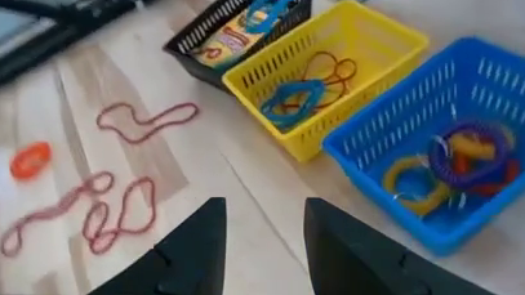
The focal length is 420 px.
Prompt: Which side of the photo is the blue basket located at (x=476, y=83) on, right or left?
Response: right

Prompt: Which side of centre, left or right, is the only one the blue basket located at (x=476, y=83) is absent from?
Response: left

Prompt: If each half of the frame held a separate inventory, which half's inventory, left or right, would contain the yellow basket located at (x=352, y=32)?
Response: right

